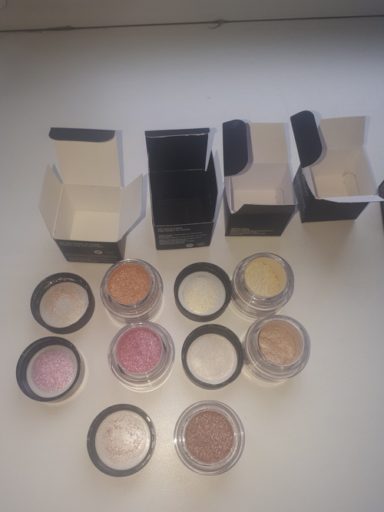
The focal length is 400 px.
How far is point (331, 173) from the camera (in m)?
0.235
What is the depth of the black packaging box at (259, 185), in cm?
25.6
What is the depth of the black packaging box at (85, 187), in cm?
24.9
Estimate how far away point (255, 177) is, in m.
0.234
